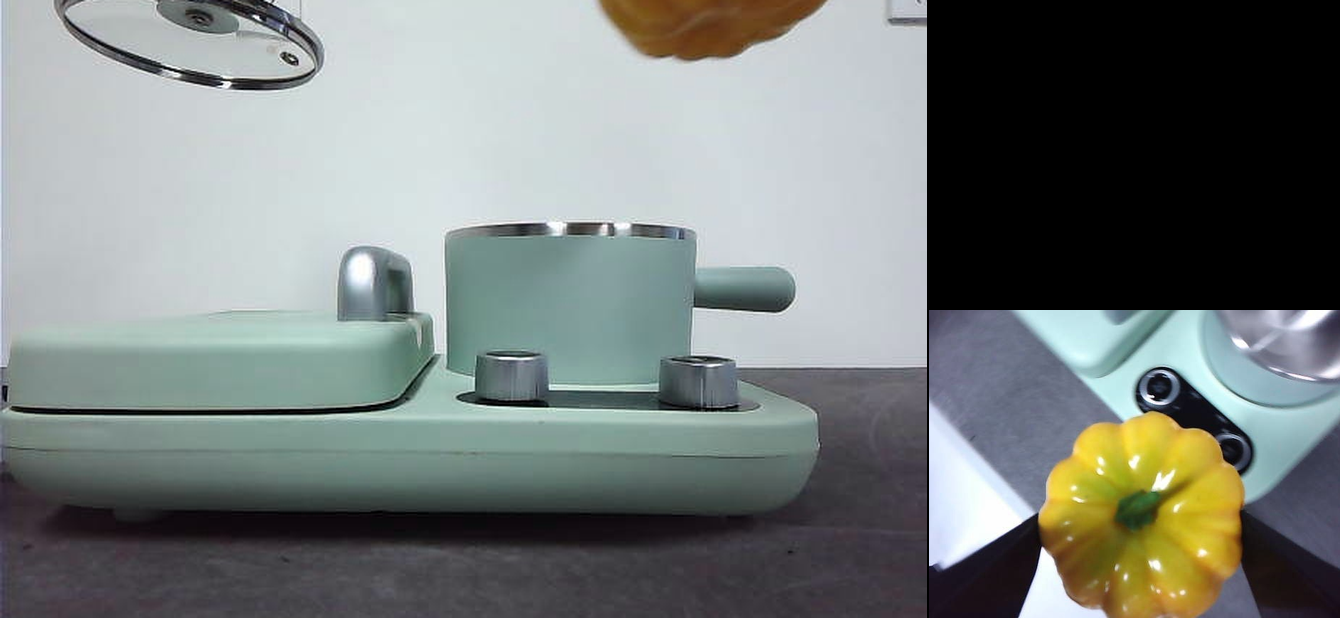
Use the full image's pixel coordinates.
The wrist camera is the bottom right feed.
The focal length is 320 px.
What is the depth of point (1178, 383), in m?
0.29
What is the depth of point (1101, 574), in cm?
10.2
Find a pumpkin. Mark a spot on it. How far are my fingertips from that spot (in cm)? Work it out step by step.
Where the fingertips would meet: pixel (1141, 523), depth ≈ 12.3 cm
Pumpkin: pixel (1141, 514), depth ≈ 10.8 cm
Forward = object depth − fingertip depth = 10.8 − 12.3 = -1.5 cm
Right of the fingertips ≈ 0.0 cm
Down from the fingertips ≈ -0.7 cm
Total distance = √(forward² + right² + down²) = √((-1.5)² + 0.0² + (-0.7)²) = 1.7 cm
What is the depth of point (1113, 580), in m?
0.10
